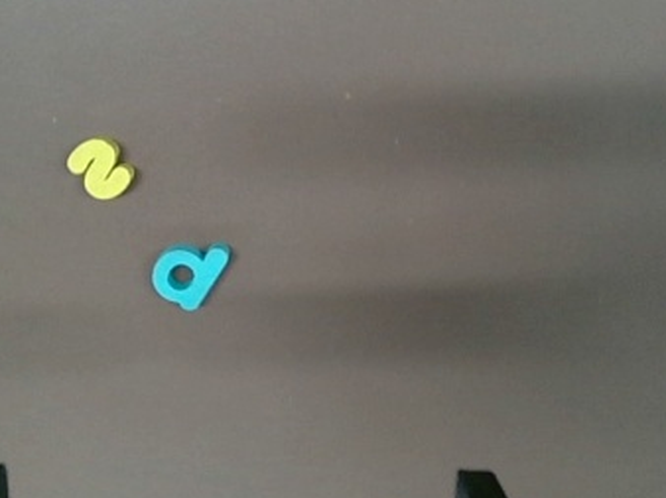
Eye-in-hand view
Checking: how far is point column 211, row 158 from my camera right now? Answer in centimetres. Just the number. Answer: 30.4
How much distance separates the camera from point column 30, row 62? Answer in centimetres. Just the number. Answer: 29.0
Camera distance of point column 527, row 359? Answer in centimetres. Just the number. Answer: 33.6
Quick sanity check: point column 452, row 221 more than 19 centimeters out from the camera? Write 1 for yes and 0 for no. Answer: 1
